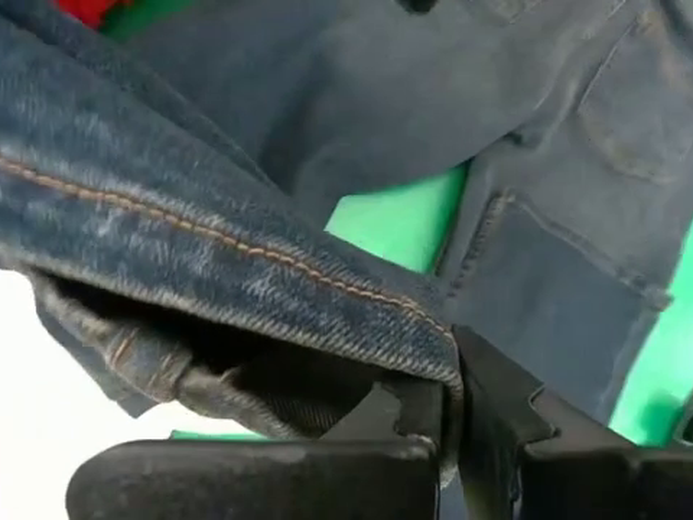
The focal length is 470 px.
sensor-to-pixel (350, 205) distance	395 mm.
sensor-to-pixel (569, 155) distance	444 mm.
sensor-to-pixel (374, 189) distance	392 mm.
sensor-to-pixel (409, 399) distance	67 mm.
sensor-to-pixel (348, 42) distance	378 mm.
sensor-to-pixel (83, 447) distance	319 mm.
viewer distance to pixel (75, 363)	324 mm.
